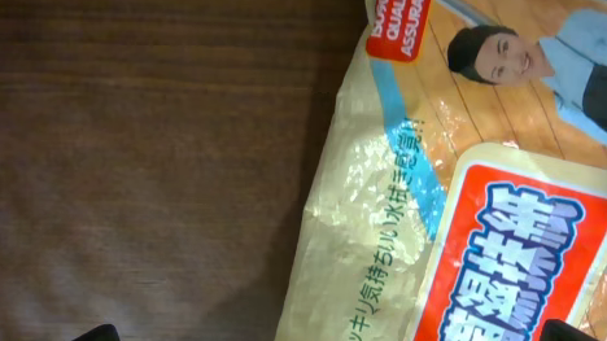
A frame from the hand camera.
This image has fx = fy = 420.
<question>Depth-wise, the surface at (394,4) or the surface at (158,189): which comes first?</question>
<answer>the surface at (394,4)</answer>
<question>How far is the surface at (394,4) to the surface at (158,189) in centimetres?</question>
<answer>~11.5 centimeters</answer>
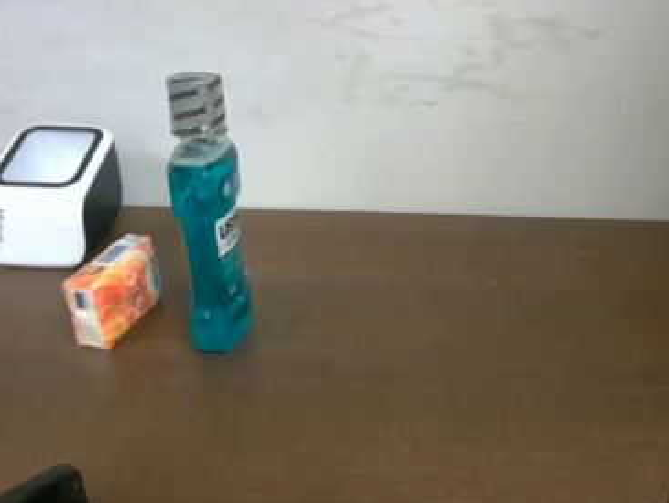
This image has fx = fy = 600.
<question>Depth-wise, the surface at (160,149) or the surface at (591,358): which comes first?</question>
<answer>the surface at (591,358)</answer>
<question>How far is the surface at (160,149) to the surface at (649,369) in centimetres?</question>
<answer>~48.6 centimeters</answer>
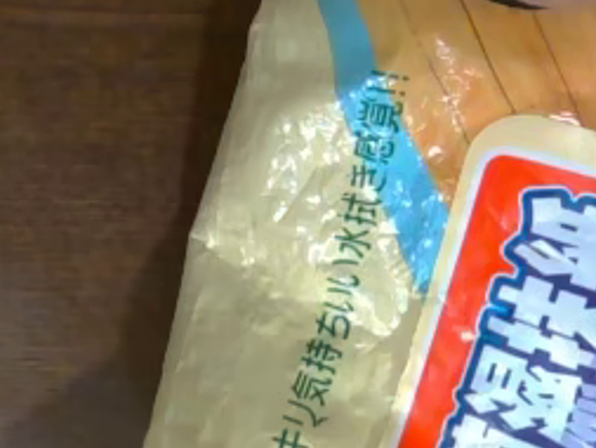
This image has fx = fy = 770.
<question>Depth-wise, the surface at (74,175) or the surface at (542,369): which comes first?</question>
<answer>the surface at (542,369)</answer>
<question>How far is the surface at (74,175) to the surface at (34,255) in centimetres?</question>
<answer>~2.1 centimeters</answer>
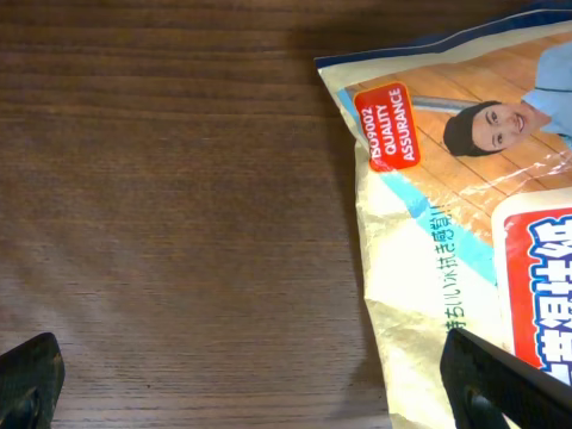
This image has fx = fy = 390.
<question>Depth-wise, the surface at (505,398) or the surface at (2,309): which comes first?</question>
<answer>the surface at (505,398)</answer>
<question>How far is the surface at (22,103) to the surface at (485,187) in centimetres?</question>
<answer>~18.0 centimeters</answer>
